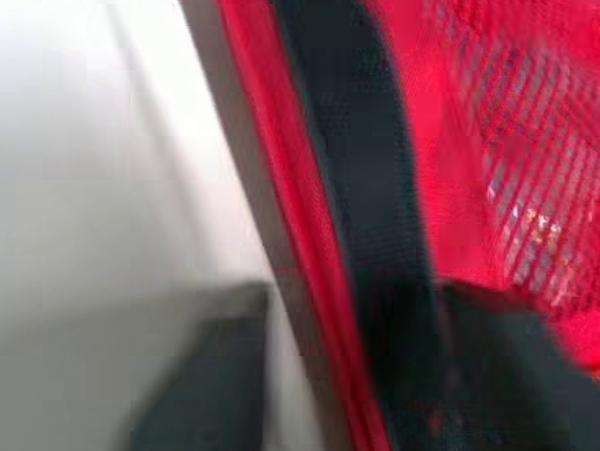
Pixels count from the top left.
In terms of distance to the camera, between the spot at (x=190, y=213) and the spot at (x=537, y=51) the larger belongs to the spot at (x=537, y=51).
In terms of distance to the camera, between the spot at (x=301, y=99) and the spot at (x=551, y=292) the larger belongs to the spot at (x=551, y=292).
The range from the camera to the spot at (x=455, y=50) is 12 cm.
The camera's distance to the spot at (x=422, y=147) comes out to 11 cm.
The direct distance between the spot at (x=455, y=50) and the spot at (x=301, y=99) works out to 5 cm.
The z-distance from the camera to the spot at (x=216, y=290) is 10 cm.
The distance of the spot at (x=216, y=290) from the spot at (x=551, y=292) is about 7 cm.
